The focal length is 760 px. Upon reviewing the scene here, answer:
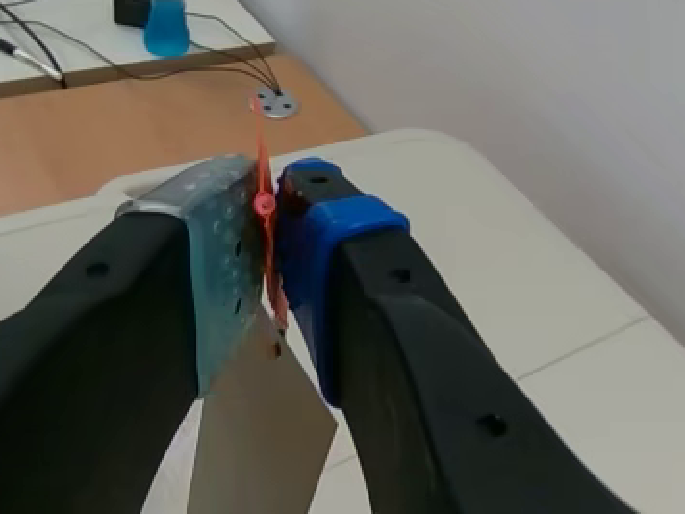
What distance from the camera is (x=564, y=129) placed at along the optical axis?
2.570ft

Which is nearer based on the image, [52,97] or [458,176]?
[458,176]

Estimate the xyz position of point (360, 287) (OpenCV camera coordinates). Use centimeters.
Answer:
(0.2, 0.3, 9.0)

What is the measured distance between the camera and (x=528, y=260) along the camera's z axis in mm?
615

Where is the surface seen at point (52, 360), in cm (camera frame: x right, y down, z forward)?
(-2.9, 1.0, 7.6)

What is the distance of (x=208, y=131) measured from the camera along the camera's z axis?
101.1cm

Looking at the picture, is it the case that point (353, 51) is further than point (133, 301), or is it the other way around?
point (353, 51)

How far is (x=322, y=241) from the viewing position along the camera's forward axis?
10.2 cm

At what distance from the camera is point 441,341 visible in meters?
0.079

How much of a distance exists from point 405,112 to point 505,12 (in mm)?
232

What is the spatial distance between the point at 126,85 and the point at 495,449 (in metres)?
1.068

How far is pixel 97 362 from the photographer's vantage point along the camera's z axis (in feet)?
0.274

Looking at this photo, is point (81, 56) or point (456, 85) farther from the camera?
point (81, 56)

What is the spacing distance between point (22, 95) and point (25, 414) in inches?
41.41

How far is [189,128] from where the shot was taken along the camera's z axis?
100.8 cm

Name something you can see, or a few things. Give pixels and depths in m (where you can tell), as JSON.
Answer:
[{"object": "plate", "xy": [256, 484]}, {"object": "orange handle", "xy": [264, 208], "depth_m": 0.127}]

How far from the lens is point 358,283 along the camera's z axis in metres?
0.091

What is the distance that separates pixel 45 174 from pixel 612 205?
64.7 cm
